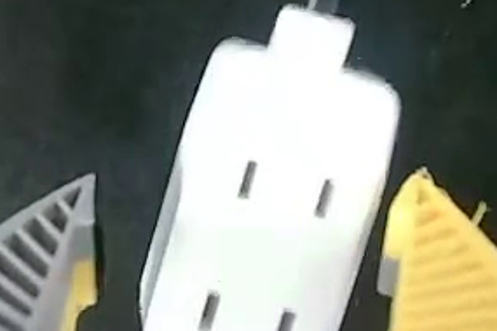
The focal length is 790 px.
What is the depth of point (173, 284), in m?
0.12
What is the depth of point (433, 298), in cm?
9.8
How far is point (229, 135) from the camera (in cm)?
11.6
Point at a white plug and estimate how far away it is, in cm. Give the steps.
Position in the image: (288, 138)
Endpoints: (175, 165), (371, 220)
Size in the image = sqrt((371 - 175)**2 + (220 - 165)**2) = 204 px
Real size ~ 3.0 cm
Distance from the camera = focal length * real size / size in the image = 790 * 3.0 / 204 = 11.6 cm
